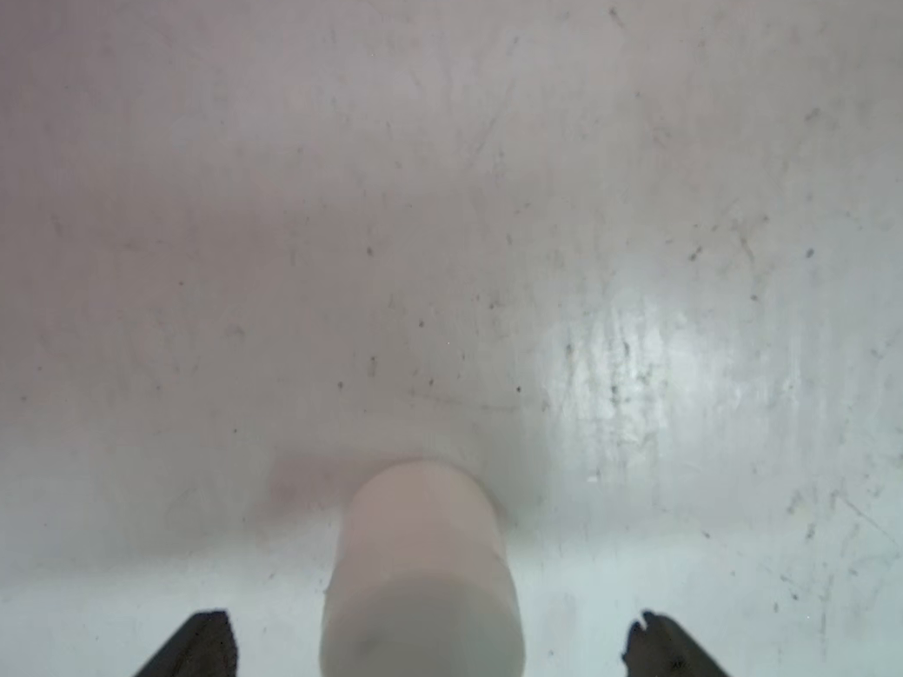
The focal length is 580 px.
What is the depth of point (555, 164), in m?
0.107
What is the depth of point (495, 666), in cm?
9.5
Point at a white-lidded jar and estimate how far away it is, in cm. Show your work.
Position in the image: (419, 652)
Edges: (323, 618), (514, 589)
Size in pixels = √((514 - 323)² + (618 - 589)²) = 193 px
Physical size ≈ 3.2 cm
Depth = focal length · physical size / size in pixels = 580 · 3.2 / 193 = 9.6 cm
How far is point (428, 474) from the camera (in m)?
0.118
